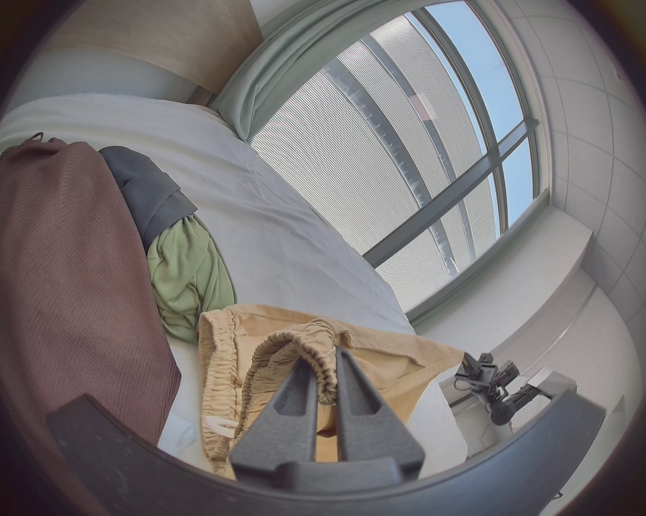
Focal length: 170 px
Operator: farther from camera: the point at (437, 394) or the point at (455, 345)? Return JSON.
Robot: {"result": "point at (455, 345)"}
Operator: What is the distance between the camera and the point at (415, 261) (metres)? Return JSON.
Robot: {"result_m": 1.5}
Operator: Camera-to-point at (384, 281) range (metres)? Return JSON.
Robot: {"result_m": 1.5}
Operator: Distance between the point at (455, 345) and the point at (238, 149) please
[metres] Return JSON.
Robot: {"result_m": 2.4}
